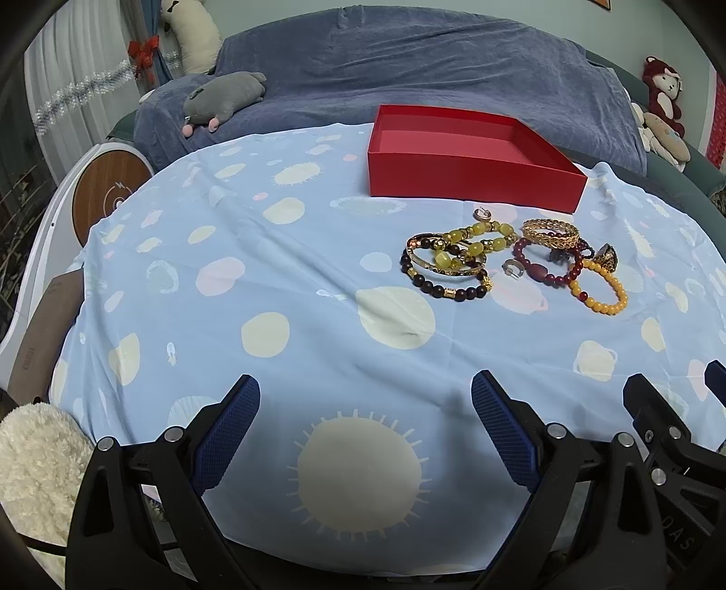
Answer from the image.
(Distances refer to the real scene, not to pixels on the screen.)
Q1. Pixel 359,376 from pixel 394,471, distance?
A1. 5.6 centimeters

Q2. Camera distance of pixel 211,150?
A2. 47.9 centimeters

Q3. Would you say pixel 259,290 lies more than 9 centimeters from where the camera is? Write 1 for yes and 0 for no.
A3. 1

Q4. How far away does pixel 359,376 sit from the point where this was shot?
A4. 14.9 centimeters

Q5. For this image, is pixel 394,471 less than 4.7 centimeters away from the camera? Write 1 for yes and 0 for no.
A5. 0

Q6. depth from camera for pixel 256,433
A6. 12.9 centimeters

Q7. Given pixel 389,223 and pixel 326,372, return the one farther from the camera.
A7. pixel 389,223

